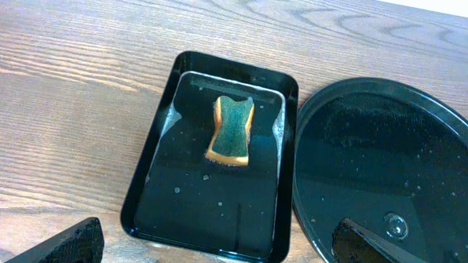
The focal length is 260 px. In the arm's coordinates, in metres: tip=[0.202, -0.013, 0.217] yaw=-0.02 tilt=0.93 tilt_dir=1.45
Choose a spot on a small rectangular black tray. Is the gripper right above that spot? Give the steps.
Small rectangular black tray: at (202, 205)
Where the gripper would land: (189, 257)
Offset right in the picture ≈ 0.013 m
Offset up in the picture ≈ 0.060 m
Picture right, in the arm's axes = (cos(yaw), sin(yaw)) = (cos(-0.02), sin(-0.02)) = (1.000, -0.020)
Picture up, in the arm's axes = (-sin(yaw), cos(yaw)) = (0.020, 1.000)
Move = offset right * picture right + offset up * picture up = 0.013 * (1.000, -0.020) + 0.060 * (0.020, 1.000) = (0.014, 0.060) m
New position = tip + move = (0.202, -0.013) + (0.014, 0.060) = (0.216, 0.047) m
Length of the move = sqrt(0.014^2 + 0.060^2) = 0.062 m
Lined up (within 0.02 m)? 0.062 >= 0.02, so no
